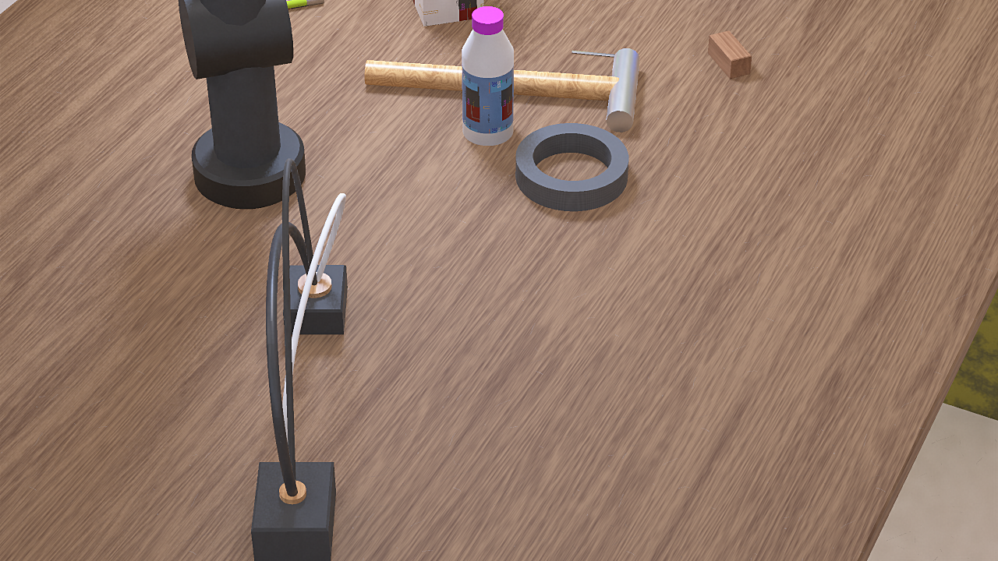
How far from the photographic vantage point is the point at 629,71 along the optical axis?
207.4cm

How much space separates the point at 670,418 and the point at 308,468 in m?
0.32

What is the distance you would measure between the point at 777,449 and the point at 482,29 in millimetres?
514

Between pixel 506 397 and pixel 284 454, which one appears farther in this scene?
pixel 506 397

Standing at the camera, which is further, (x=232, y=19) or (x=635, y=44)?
(x=635, y=44)

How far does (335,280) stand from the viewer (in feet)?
5.97

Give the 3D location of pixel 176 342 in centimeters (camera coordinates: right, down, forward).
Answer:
(-28.5, 5.5, 180.1)

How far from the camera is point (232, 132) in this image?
1.91 m

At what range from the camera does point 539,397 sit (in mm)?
1749

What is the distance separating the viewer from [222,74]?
73.39 inches

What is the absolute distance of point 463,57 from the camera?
1970 millimetres

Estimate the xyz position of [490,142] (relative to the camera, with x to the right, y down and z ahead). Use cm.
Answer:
(-0.8, -13.6, 201.8)

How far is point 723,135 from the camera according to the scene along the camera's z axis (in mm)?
2034

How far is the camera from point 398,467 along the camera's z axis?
1.69 m

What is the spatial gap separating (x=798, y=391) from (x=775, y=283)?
143 mm

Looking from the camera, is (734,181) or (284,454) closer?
(284,454)

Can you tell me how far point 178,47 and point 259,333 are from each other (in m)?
0.46

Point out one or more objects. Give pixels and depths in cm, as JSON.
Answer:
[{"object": "bottle", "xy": [487, 80], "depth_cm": 196.9}, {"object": "block", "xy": [729, 54], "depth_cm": 209.9}]
